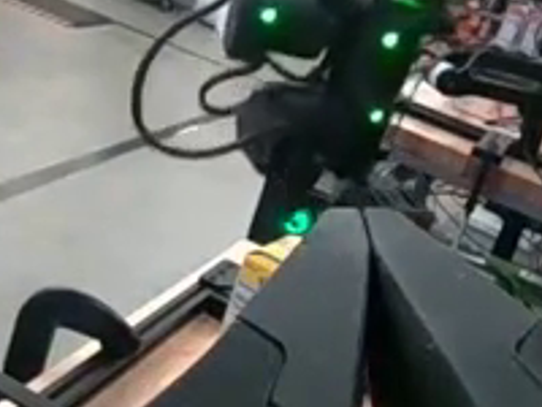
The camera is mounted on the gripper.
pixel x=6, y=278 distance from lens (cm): 245.0
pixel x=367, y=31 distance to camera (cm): 57.6
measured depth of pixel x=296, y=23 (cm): 56.7
